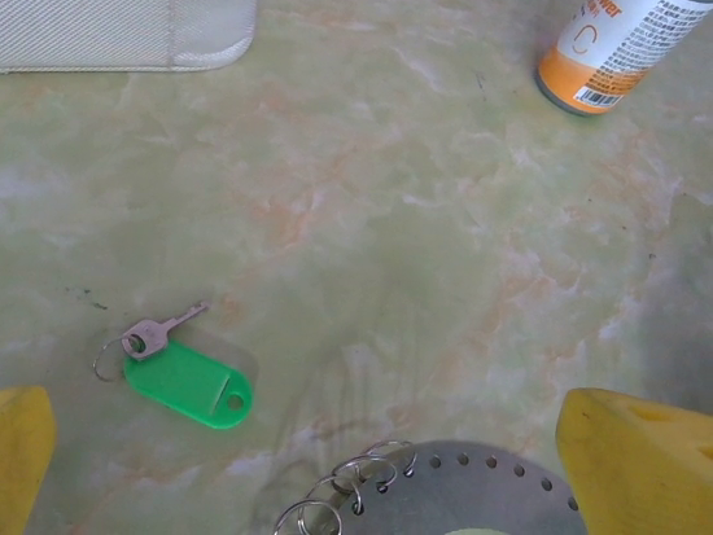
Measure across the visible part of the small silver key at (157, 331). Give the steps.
Physical span ≈ 3.4 cm
Edges: (125, 349), (206, 305)
Apparent span = √((206 − 125)² + (349 − 305)²) = 92 px
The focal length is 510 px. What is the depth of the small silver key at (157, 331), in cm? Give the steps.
Distance from the camera = focal length × physical span ÷ apparent span = 510 × 3.4 ÷ 92 = 18.8 cm
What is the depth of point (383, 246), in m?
0.24
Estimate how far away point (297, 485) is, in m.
0.18
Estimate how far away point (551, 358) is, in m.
0.22
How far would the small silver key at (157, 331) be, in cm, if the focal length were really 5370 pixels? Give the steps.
Distance from the camera = focal length × physical span ÷ apparent span = 5370 × 3.4 ÷ 92 = 198.5 cm
